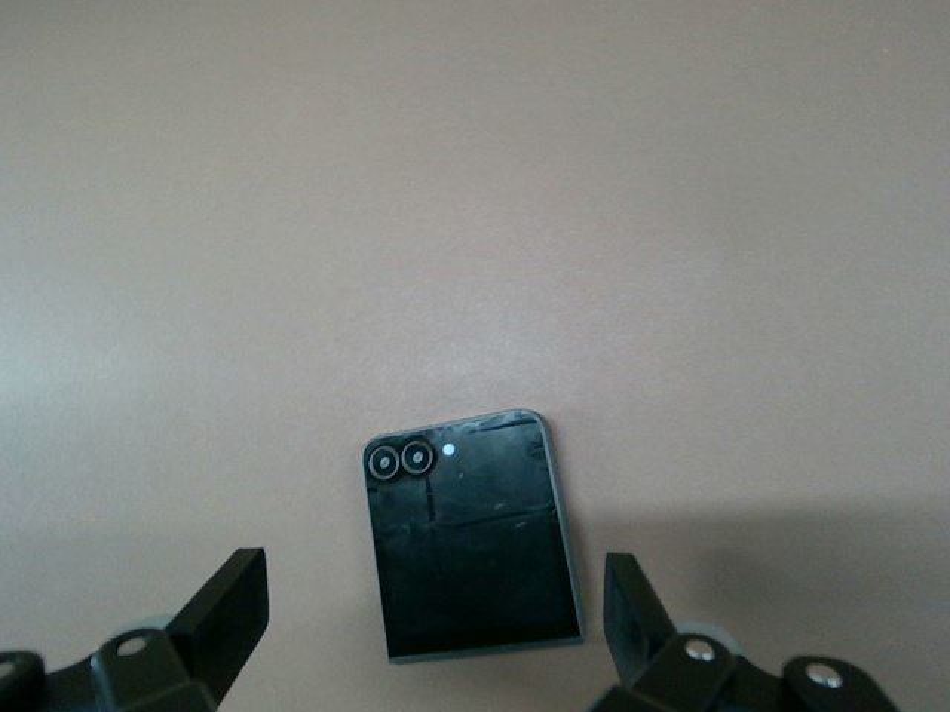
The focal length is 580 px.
Across, is the square black phone at x=466, y=515 bigger than 4 centimetres? Reply YES or NO.
YES

How far is the square black phone at x=466, y=515 from me, looking through this camera, in centimetres? A rough figure will do. Write numbers in words.
Twenty-two centimetres

